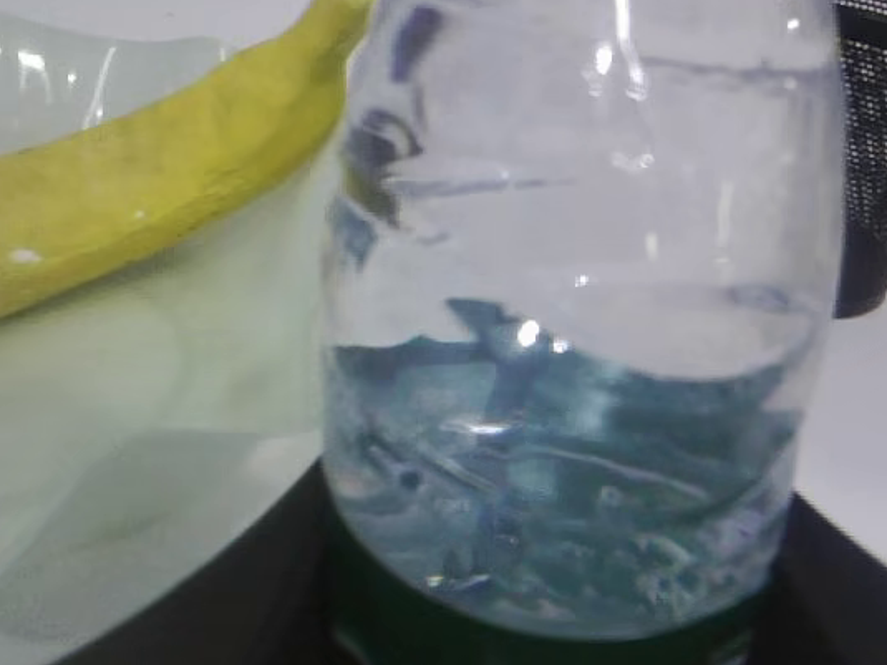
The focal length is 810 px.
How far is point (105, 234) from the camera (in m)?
0.22
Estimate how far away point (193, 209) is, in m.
0.23
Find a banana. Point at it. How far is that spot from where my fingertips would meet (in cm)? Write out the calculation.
Where the fingertips would meet: pixel (538, 487), depth ~ 12.0 cm
Banana: pixel (88, 201), depth ~ 21.6 cm
Forward = object depth - fingertip depth = 21.6 - 12.0 = 9.6 cm
Right of the fingertips ~ -11.7 cm
Down from the fingertips ~ -5.0 cm
Distance = sqrt(forward**2 + right**2 + down**2) = sqrt(9.6**2 + (-11.7)**2 + (-5.0)**2) = 15.9 cm
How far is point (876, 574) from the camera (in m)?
0.08
